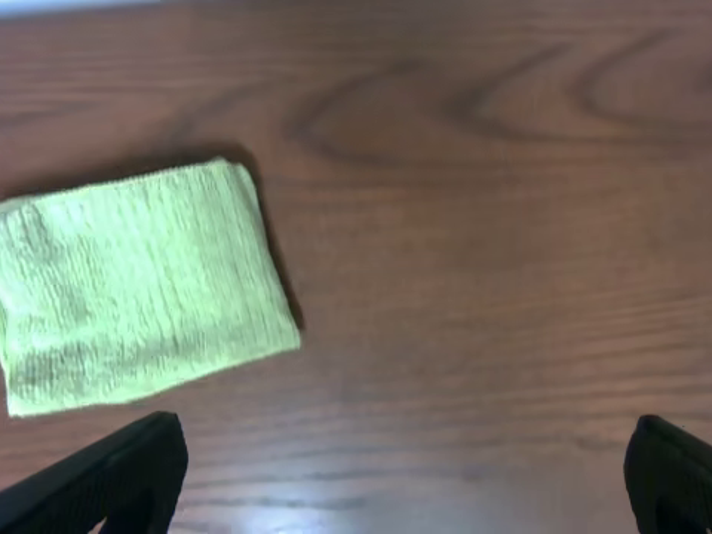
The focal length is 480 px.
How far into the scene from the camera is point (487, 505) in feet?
1.01

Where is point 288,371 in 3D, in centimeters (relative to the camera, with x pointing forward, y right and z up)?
(31.6, -4.3, -6.7)

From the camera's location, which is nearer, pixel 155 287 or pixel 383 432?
pixel 155 287

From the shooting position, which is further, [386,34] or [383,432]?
[386,34]

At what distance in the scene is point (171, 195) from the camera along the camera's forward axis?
11.06 inches

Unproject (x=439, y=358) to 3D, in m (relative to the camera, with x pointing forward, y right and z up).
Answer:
(0.316, 0.056, -0.061)

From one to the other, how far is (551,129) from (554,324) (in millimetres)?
137

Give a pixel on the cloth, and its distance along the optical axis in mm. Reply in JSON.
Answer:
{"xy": [123, 282], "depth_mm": 289}

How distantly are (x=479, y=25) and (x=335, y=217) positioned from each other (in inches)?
6.78

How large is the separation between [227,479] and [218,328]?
0.10m

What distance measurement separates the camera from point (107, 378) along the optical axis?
28.3 cm

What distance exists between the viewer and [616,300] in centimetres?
31.9

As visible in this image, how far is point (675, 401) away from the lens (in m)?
0.31

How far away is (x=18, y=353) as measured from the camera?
27.8 cm

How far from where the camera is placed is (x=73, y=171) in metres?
0.33

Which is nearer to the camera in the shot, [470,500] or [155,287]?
[155,287]

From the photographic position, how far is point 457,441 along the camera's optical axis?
312 millimetres

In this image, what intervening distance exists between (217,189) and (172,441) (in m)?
0.21
